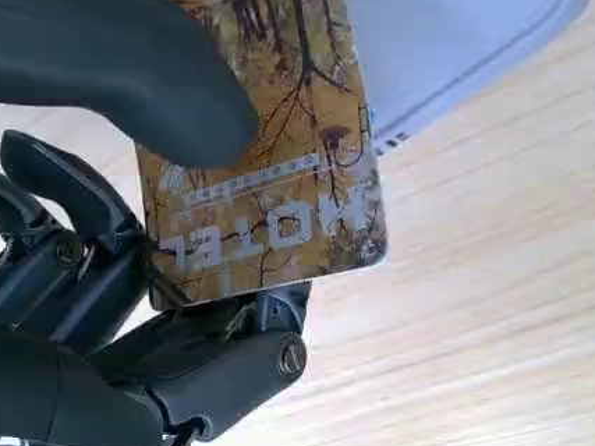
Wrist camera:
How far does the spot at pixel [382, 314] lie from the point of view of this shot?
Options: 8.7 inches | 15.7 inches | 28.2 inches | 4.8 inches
8.7 inches
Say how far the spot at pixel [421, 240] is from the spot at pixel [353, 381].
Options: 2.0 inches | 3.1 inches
3.1 inches
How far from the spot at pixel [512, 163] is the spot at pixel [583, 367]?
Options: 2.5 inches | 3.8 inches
3.8 inches
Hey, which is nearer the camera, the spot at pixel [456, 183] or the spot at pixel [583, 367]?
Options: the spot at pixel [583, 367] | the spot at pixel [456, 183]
the spot at pixel [456, 183]
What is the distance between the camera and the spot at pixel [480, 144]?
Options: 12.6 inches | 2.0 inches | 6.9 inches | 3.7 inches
6.9 inches
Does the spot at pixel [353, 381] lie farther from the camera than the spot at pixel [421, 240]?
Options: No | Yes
Yes
